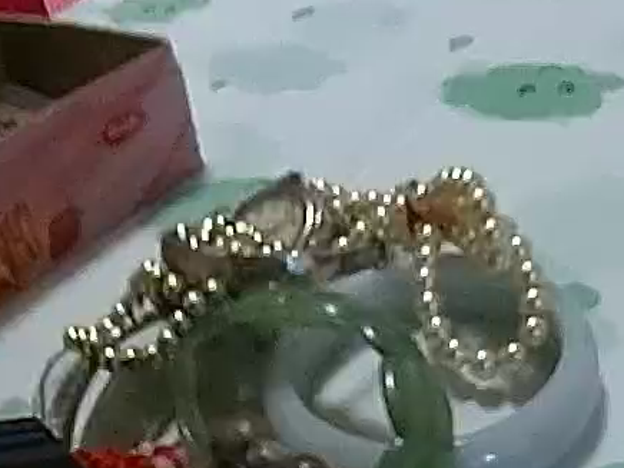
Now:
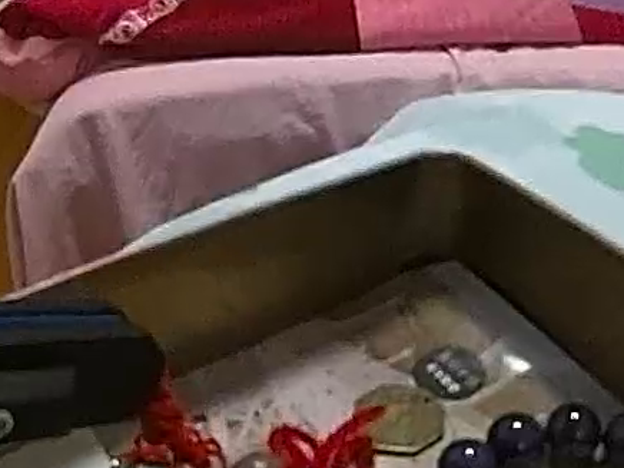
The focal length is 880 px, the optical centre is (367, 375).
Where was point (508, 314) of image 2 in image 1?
[33, 97]
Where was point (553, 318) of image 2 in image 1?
[48, 86]
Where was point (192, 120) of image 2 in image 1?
out of view
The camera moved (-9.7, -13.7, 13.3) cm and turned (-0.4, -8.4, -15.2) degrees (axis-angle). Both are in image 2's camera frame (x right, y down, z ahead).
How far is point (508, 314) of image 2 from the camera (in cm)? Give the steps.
Same point in image 1: (33, 97)
Lens distortion: too large to triangulate
Estimated depth ≈ 24.0 cm
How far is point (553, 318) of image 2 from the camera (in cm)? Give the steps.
Same point in image 1: (48, 86)
Lens distortion: too large to triangulate
Estimated depth ≈ 22.7 cm
